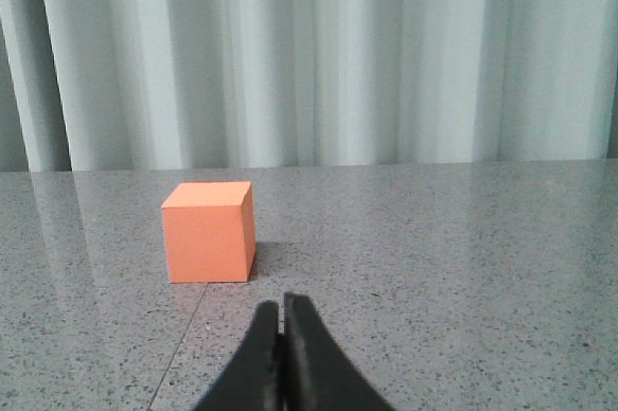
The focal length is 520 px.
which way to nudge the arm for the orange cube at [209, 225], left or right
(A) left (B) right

A

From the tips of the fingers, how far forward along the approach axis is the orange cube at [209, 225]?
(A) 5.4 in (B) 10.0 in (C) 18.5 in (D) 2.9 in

B

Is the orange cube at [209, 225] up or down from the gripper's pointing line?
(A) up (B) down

B

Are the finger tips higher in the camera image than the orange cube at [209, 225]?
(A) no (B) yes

A

